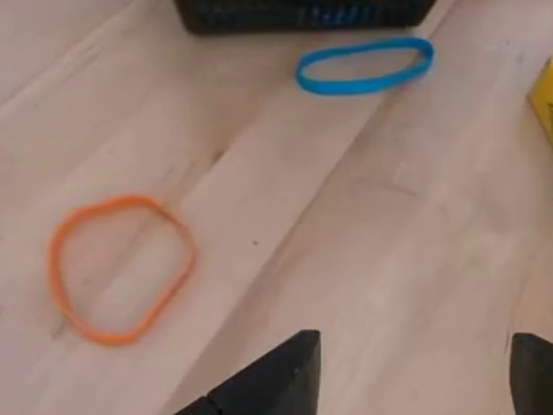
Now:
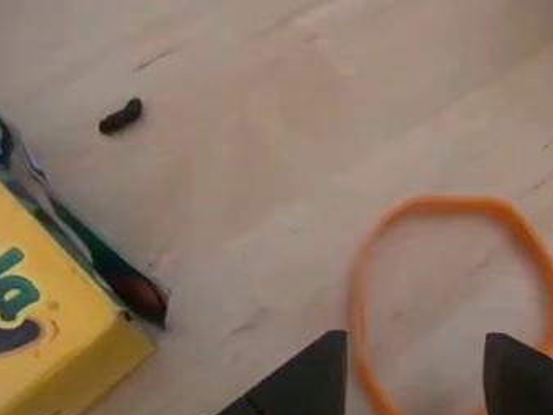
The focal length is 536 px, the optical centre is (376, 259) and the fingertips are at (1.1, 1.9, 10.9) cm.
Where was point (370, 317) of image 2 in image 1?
[70, 289]
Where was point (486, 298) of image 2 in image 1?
[142, 254]
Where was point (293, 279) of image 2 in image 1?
[12, 284]
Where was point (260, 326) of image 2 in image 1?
out of view
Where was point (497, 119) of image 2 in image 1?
[130, 146]
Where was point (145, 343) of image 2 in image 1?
out of view
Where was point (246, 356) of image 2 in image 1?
out of view
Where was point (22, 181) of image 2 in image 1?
out of view
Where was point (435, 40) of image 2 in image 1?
[76, 110]
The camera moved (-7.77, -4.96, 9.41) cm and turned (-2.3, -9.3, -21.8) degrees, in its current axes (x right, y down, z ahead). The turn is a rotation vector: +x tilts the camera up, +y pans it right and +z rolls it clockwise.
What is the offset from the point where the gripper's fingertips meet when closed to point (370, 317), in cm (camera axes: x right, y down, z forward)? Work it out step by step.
Match in image 1: (70, 289)
Lens distortion: small
With the camera's turn undone = (70, 289) rotated by (2.3, 9.3, 21.8) degrees = (188, 175)
Shift in x = 188 - 370 = -182 px
Pixels from centre = 188 - 376 = -188 px
Depth = (focal length * move right - pixels from centre * move ahead) / shift = (536 * (-7.77) - (-188) * 9.41) / (-182) = (-4164.72 - (-1769.08)) / (-182) = -2395.64 / (-182) = 13.2 cm
Right of the camera = (x - centre x) * depth / focal length = (370 - 376) * 13.2 / 536 = -0.1 cm
Down from the camera = (y - centre y) * depth / focal length = (317 - 259) * 13.2 / 536 = 1.4 cm
Offset = (right, down, depth) - fingertips = (-0.1, 1.4, 13.2) - (1.1, 1.9, 10.9) = (-1.2, -0.5, 2.3) cm
Between the fingers? no
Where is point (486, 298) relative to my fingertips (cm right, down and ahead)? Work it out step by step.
Match in image 1: (142, 254)
Lens distortion: small
With the camera's turn undone = (142, 254) rotated by (2.3, 9.3, 21.8) degrees = (258, 167)
Shift in x = 258 - 486 = -228 px
Pixels from centre = 258 - 376 = -118 px
Depth = (focal length * move right - pixels from centre * move ahead) / shift = (536 * (-7.77) - (-118) * 9.41) / (-228) = (-4164.72 - (-1110.38)) / (-228) = -3054.34 / (-228) = 13.4 cm
Right of the camera = (x - centre x) * depth / focal length = (486 - 376) * 13.4 / 536 = 2.8 cm
Down from the camera = (y - centre y) * depth / focal length = (298 - 259) * 13.4 / 536 = 1.0 cm
Offset = (right, down, depth) - fingertips = (2.8, 1.0, 13.4) - (1.1, 1.9, 10.9) = (1.7, -0.9, 2.5) cm
Between the fingers? no
